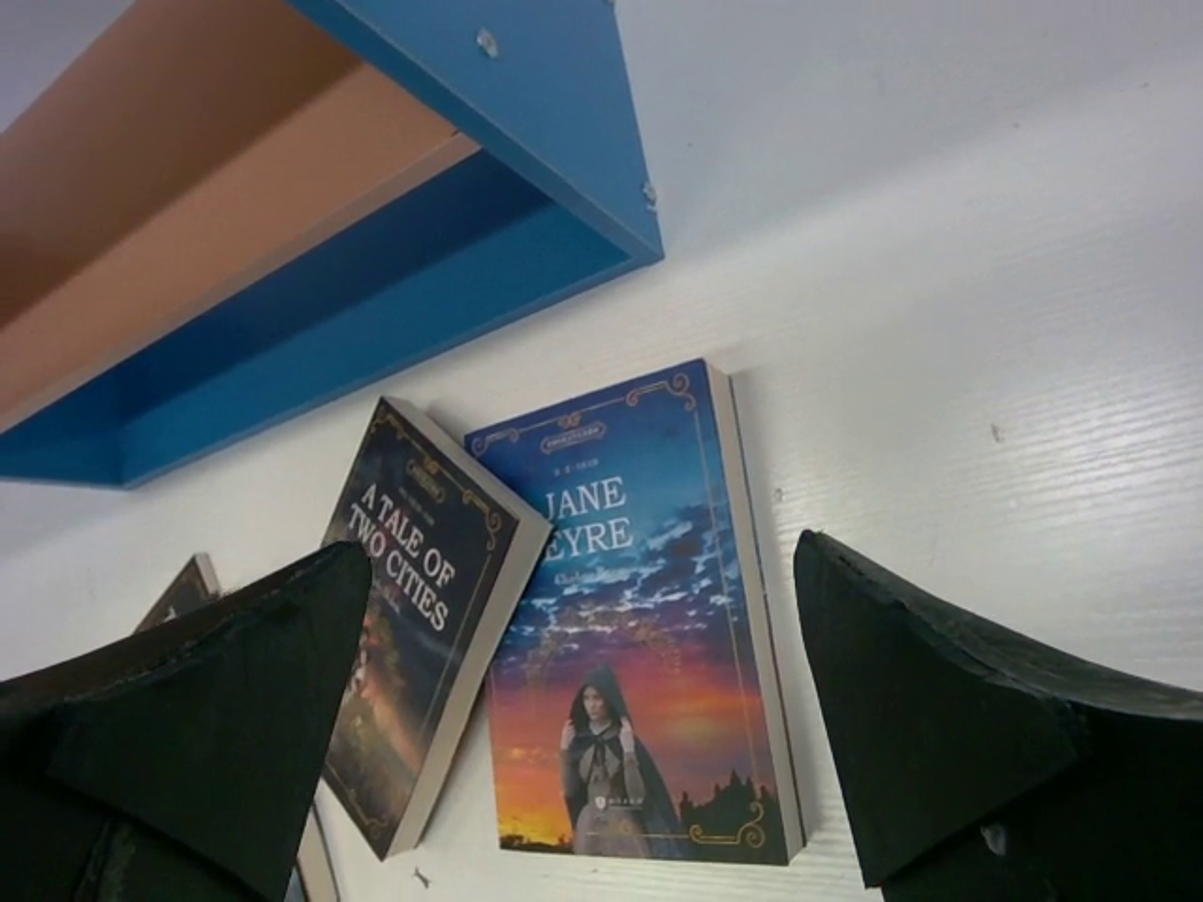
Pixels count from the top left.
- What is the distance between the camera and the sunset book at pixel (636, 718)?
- 0.313 m
